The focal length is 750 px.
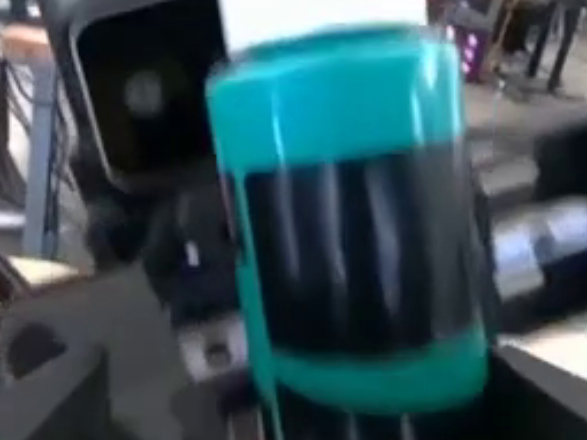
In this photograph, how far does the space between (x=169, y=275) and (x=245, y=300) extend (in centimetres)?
6.4

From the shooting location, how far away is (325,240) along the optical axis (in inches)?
3.55

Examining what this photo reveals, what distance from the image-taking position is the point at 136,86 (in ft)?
0.498

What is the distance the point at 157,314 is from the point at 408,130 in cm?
6.7

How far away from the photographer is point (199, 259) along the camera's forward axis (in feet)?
0.540

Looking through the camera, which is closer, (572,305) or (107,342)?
(107,342)

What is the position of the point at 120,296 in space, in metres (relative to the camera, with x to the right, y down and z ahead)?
(-0.032, 0.014, 0.137)

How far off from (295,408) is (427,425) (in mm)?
17

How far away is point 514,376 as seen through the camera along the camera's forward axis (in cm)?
9.8

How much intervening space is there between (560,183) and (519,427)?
0.102 m

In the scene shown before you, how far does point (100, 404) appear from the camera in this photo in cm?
10.0

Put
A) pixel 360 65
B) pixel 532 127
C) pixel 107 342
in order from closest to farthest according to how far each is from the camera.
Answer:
pixel 360 65, pixel 107 342, pixel 532 127

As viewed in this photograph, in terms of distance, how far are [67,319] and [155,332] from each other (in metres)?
0.017

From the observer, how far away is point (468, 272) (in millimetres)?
93

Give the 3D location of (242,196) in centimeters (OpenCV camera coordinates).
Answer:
(-0.7, -0.3, 9.6)

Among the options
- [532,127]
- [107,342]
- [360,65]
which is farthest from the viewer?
[532,127]

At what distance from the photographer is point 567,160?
0.183 meters

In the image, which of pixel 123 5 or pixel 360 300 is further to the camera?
pixel 123 5

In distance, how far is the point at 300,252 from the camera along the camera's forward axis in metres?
0.092

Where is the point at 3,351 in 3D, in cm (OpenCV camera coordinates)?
(-5.7, 2.6, 14.1)

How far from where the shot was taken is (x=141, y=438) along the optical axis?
0.123m

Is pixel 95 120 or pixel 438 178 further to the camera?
pixel 95 120
